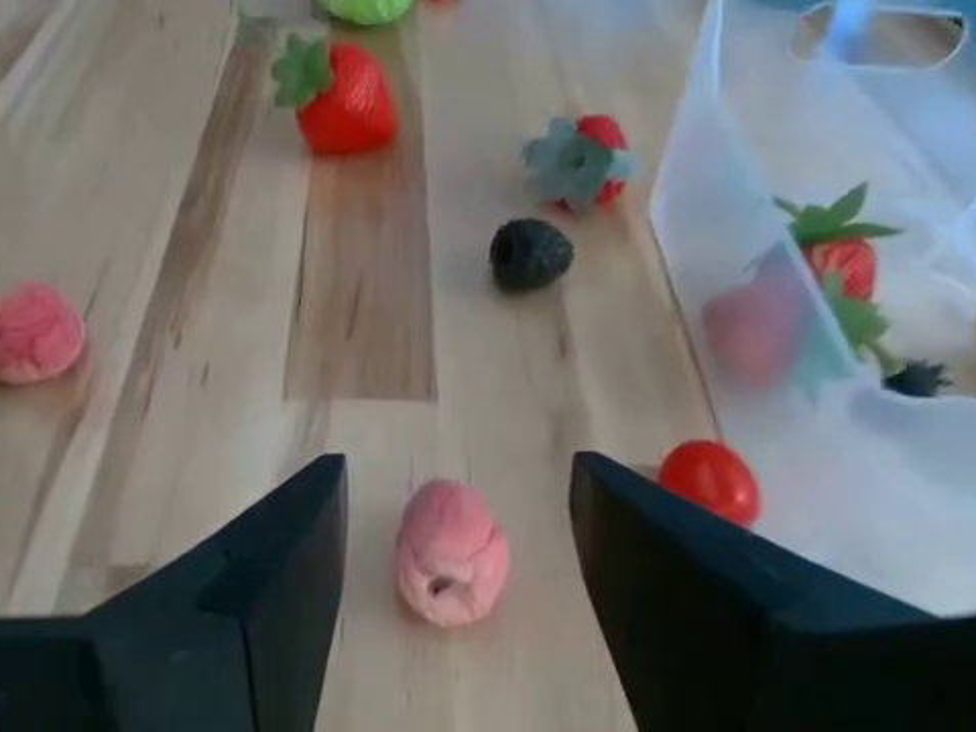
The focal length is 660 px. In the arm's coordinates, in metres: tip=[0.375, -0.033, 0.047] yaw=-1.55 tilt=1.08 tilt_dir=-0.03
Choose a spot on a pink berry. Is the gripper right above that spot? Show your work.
Pink berry: at (450, 550)
Where the gripper would land: (441, 569)
Error right in the picture ≈ 0.002 m
Error up in the picture ≈ 0.003 m
Picture right, in the arm's axes = (cos(yaw), sin(yaw)) = (cos(-1.55), sin(-1.55)) = (0.021, -1.000)
Picture up, in the arm's axes = (-sin(yaw), cos(yaw)) = (1.000, 0.021)
Move = error right × picture right + error up × picture up = 0.002 × (0.021, -1.000) + 0.003 × (1.000, 0.021) = (0.003, -0.002) m
New position = tip + move = (0.375, -0.033) + (0.003, -0.002) = (0.378, -0.035) m
Length of the move = √(0.003² + (-0.002)²) = 0.004 m
Lined up (within 0.02 m)? 0.004 < 0.02, so yes
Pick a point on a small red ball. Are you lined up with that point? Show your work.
Small red ball: at (708, 482)
Where the gripper would land: (441, 569)
Error right in the picture ≈ 0.067 m
Error up in the picture ≈ 0.025 m
Picture right, in the arm's axes = (cos(yaw), sin(yaw)) = (cos(-1.55), sin(-1.55)) = (0.021, -1.000)
Picture up, in the arm's axes = (-sin(yaw), cos(yaw)) = (1.000, 0.021)
Move = error right × picture right + error up × picture up = 0.067 × (0.021, -1.000) + 0.025 × (1.000, 0.021) = (0.026, -0.066) m
New position = tip + move = (0.375, -0.033) + (0.026, -0.066) = (0.401, -0.099) m
Length of the move = √(0.026² + (-0.066)²) = 0.071 m
Lined up (within 0.02 m)? 0.071 ≥ 0.02, so no
